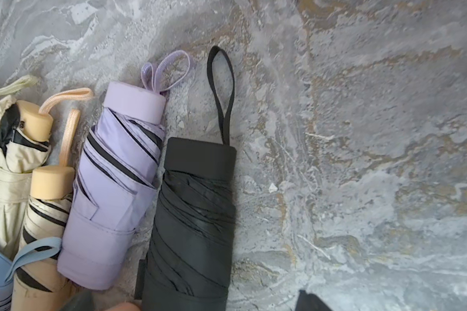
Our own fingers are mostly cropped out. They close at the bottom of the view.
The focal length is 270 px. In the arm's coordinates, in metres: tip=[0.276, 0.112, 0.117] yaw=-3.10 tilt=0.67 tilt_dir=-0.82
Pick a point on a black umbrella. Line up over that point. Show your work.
Black umbrella: pixel (189, 250)
Going straight down, the gripper lands at: (269, 233)
Offset right in the picture ≈ -0.047 m
Offset up in the picture ≈ -0.009 m
Picture right, in the arm's axes = (cos(yaw), sin(yaw)) = (cos(-3.10), sin(-3.10)) = (-0.999, -0.042)
Picture up, in the arm's axes = (-sin(yaw), cos(yaw)) = (0.042, -0.999)
Move = offset right * picture right + offset up * picture up = -0.047 * (-0.999, -0.042) + (-0.009) * (0.042, -0.999) = (0.047, 0.011) m
Target = tip + move = (0.276, 0.112) + (0.047, 0.011) = (0.323, 0.123) m
Length of the move = sqrt(0.047^2 + 0.011^2) = 0.048 m
Lined up already (within 0.02 m)? 0.048 >= 0.02, so no
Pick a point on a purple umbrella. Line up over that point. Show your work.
Purple umbrella: pixel (114, 189)
Going straight down, the gripper lands at: (269, 233)
Offset right in the picture ≈ -0.117 m
Offset up in the picture ≈ 0.028 m
Picture right, in the arm's axes = (cos(yaw), sin(yaw)) = (cos(-3.10), sin(-3.10)) = (-0.999, -0.042)
Picture up, in the arm's axes = (-sin(yaw), cos(yaw)) = (0.042, -0.999)
Move = offset right * picture right + offset up * picture up = -0.117 * (-0.999, -0.042) + 0.028 * (0.042, -0.999) = (0.118, -0.023) m
Target = tip + move = (0.276, 0.112) + (0.118, -0.023) = (0.394, 0.089) m
Length of the move = sqrt(0.118^2 + (-0.023)^2) = 0.120 m
Lined up already (within 0.02 m)? 0.120 >= 0.02, so no
